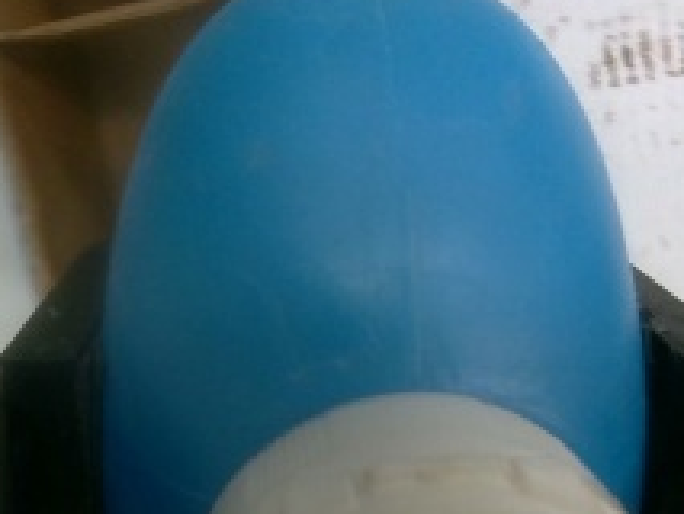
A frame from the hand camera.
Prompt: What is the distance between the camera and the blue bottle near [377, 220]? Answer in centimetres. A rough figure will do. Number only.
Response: 7

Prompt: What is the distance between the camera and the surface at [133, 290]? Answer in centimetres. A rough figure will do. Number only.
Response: 7

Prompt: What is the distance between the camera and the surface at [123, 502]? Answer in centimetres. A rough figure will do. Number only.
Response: 7

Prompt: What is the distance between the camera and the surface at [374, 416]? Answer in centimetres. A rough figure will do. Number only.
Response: 6

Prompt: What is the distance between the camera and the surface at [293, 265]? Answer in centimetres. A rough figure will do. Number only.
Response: 7

